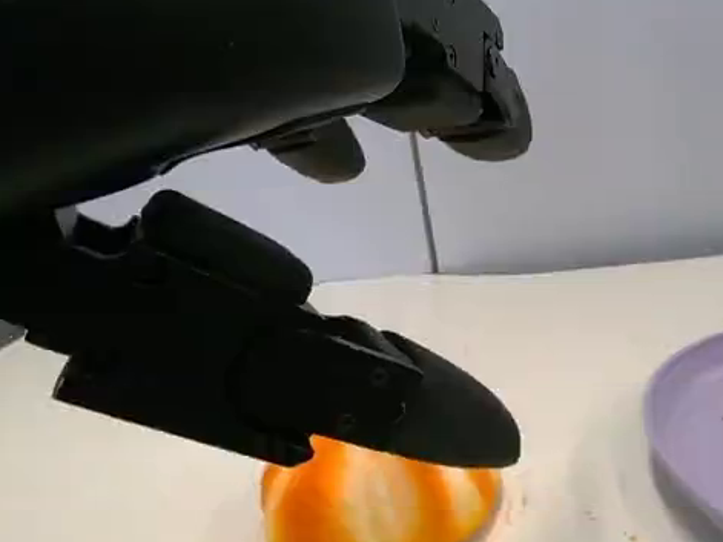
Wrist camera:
Q: Estimate how far from the lens the spot at pixel [671, 19] is.
a) 88cm
b) 185cm
c) 42cm
d) 390cm
A: c)
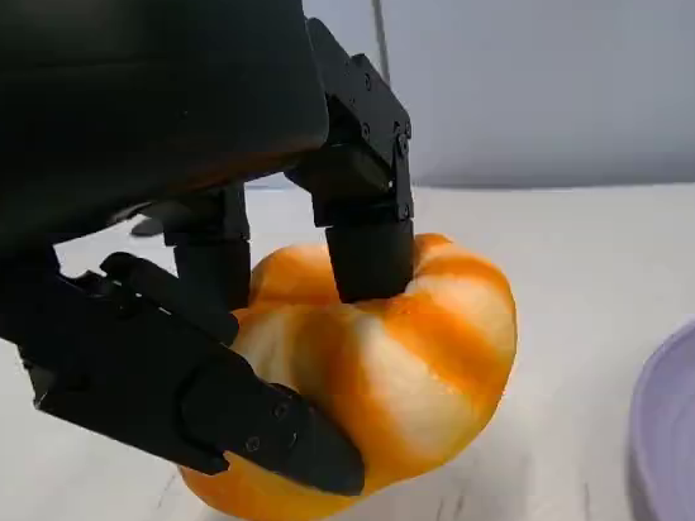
Q: Estimate how far from the lens the spot at pixel [496, 444] is.
a) 21cm
b) 37cm
A: a)
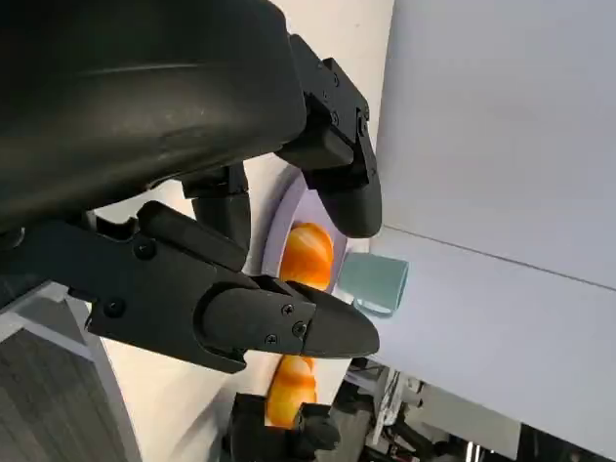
Q: Estimate how far from the lens the spot at pixel [347, 52] is.
a) 40cm
b) 70cm
A: a)
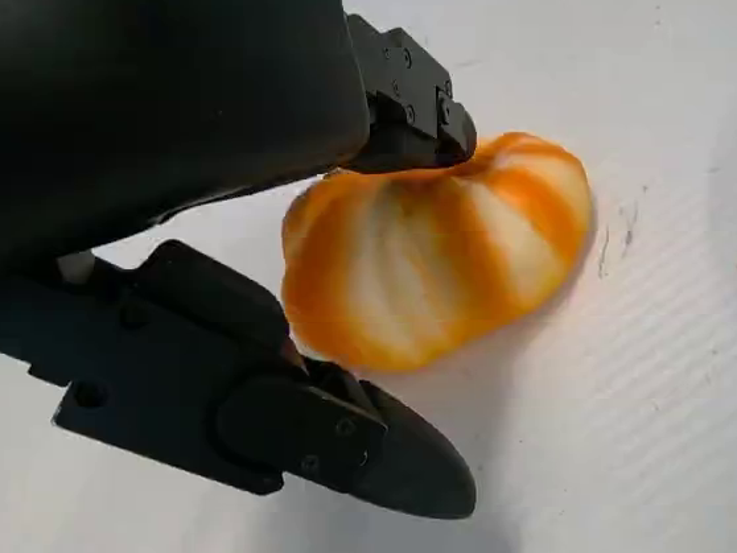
Q: Estimate how far from the lens the spot at pixel [185, 537] is.
a) 12cm
b) 7cm
c) 18cm
d) 5cm
A: c)
